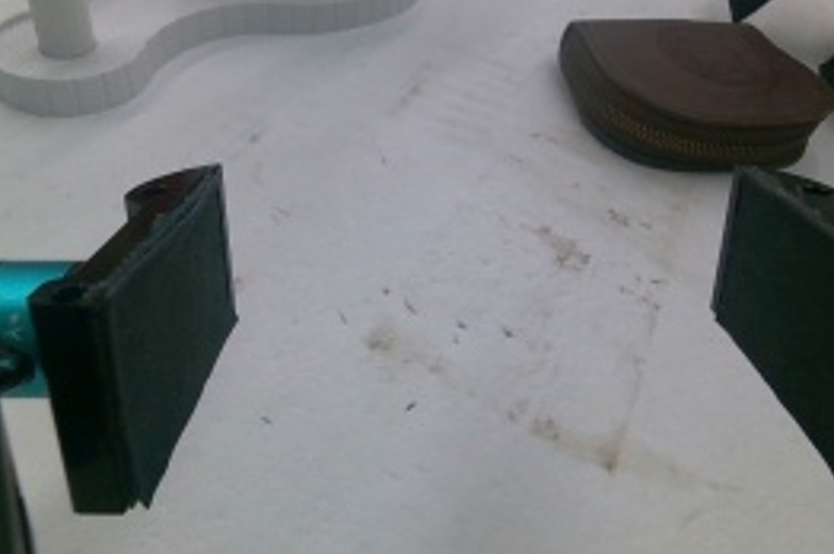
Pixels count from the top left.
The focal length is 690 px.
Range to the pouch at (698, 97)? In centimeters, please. 27.1
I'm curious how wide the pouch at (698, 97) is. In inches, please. 4.3
